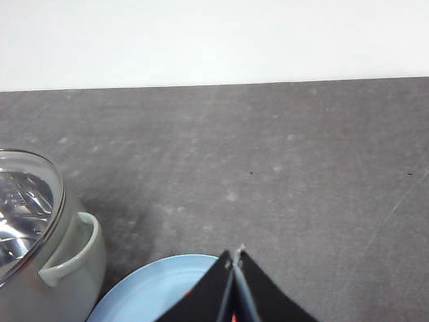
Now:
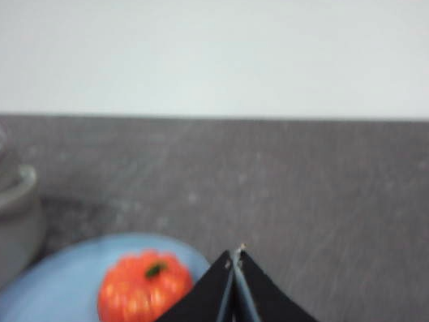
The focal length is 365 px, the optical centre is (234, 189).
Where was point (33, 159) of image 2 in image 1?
[67, 153]
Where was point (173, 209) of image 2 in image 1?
[216, 212]
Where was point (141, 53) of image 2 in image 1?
[154, 21]
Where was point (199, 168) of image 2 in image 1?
[232, 156]
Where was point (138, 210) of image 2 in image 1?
[182, 215]
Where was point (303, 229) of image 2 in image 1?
[345, 231]
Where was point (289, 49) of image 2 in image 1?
[316, 5]
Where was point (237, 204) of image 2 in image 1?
[276, 203]
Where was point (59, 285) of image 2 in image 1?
[130, 309]
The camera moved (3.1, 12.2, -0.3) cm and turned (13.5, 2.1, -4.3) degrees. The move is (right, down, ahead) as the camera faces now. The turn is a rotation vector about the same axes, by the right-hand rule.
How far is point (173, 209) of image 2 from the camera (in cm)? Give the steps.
Same point in image 1: (216, 212)
Lens distortion: small
Corrected for the turn = (216, 212) rotated by (-13.5, -2.1, 4.3) degrees = (196, 299)
Disparity in y = 299 - 209 = 90 px
Pixels from centre = 299 - 189 = 110 px
Depth = (focal length * move down - pixels from centre * move ahead) / disparity = (365 * 12.2 - 110 * (-0.3)) / 90 = (4453 - (-33)) / 90 = 4486 / 90 = 49.8 cm
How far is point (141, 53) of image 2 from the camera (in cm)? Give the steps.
Same point in image 1: (154, 21)
Lens distortion: small
Corrected for the turn = (154, 21) rotated by (-13.5, -2.1, 4.3) degrees = (155, 110)
Disparity in y = 110 - 53 = 57 px
Pixels from centre = 110 - 189 = -79 px
Depth = (focal length * move down - pixels from centre * move ahead) / disparity = (365 * 12.2 - (-79) * (-0.3)) / 57 = (4453 - 23.7) / 57 = 4429.3 / 57 = 77.7 cm
